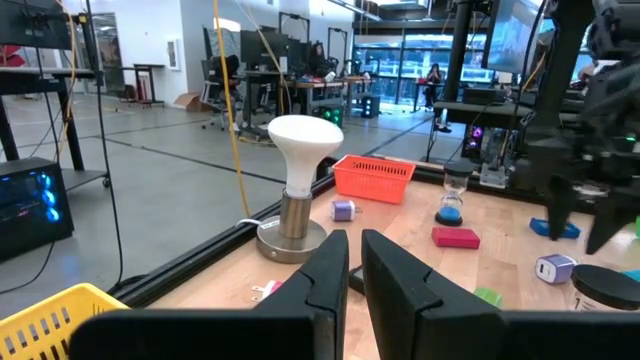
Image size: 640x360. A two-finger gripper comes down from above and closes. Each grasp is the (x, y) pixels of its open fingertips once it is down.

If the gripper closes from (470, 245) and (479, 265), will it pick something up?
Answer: No

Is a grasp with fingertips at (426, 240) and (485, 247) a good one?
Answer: Yes

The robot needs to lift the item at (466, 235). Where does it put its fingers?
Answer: [[426, 239], [483, 243]]

